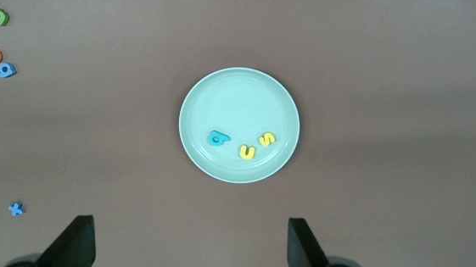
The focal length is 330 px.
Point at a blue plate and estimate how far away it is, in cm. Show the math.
Position in the image: (239, 103)
Opposite edges: (179, 125), (299, 125)
Size in pixels = 299 - 179 = 120 px
Real size ≈ 19.8 cm
Distance = focal length · real size / size in pixels = 330 · 19.8 / 120 = 54.5 cm
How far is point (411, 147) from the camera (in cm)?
53.9
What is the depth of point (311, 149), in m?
0.560
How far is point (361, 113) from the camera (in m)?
0.537
